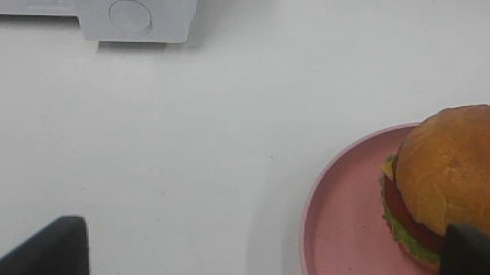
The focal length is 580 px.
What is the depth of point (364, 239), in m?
0.384
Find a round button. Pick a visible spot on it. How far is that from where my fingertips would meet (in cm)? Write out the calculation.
Where the fingertips would meet: pixel (271, 260), depth: about 12.0 cm
Round button: pixel (131, 14), depth: about 50.1 cm
Forward = object depth - fingertip depth = 50.1 - 12.0 = 38.1 cm
Right of the fingertips: about -12.0 cm
Down from the fingertips: about -11.2 cm
Total distance = sqrt(forward^2 + right^2 + down^2) = sqrt(38.1^2 + (-12.0)^2 + (-11.2)^2) = 41.5 cm
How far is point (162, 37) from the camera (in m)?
0.519
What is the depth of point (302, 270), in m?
0.350
